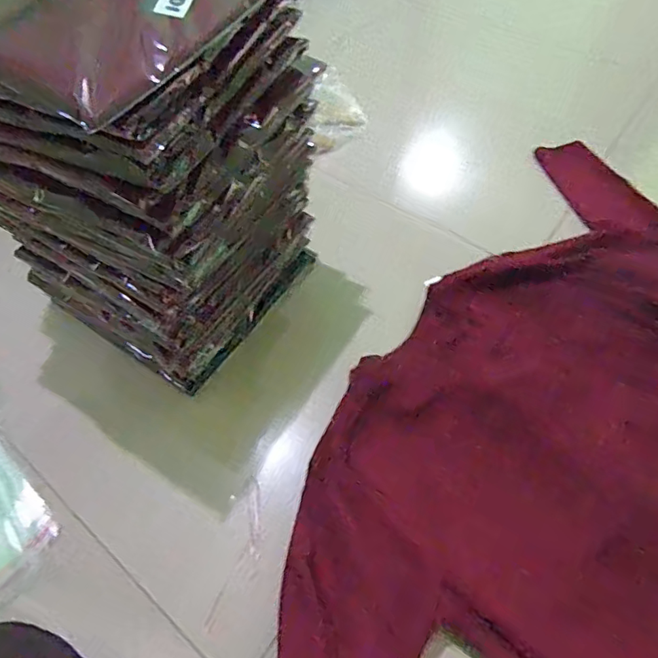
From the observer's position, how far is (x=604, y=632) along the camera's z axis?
513 mm

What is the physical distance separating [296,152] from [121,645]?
527 millimetres

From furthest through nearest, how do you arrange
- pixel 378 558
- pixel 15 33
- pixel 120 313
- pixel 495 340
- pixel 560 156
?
1. pixel 560 156
2. pixel 495 340
3. pixel 120 313
4. pixel 378 558
5. pixel 15 33

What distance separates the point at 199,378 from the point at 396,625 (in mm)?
322

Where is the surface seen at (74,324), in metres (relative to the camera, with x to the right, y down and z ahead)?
(-0.333, -0.007, 0.654)

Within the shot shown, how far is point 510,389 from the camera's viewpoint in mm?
615

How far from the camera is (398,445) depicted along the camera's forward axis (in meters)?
0.569

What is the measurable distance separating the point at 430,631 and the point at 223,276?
0.394 m

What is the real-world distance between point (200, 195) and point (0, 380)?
0.430 metres

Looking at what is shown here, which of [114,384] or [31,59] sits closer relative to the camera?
[31,59]

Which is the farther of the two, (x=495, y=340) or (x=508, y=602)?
(x=495, y=340)

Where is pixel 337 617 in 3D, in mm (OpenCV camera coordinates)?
(6, 248, 472)

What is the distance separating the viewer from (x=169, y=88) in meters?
0.373

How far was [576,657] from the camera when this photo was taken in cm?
50.6

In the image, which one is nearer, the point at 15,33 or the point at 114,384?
the point at 15,33

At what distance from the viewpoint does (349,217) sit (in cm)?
89.3

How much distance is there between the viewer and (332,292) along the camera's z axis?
711 millimetres

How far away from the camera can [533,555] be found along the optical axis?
0.530 meters

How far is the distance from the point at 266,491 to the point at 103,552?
0.177 m

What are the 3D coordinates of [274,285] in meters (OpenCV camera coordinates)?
(-0.074, -0.060, 0.682)

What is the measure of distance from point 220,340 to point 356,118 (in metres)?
0.497

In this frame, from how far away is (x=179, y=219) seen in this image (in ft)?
1.385

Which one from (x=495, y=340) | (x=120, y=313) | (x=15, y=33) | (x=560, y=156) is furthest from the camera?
(x=560, y=156)
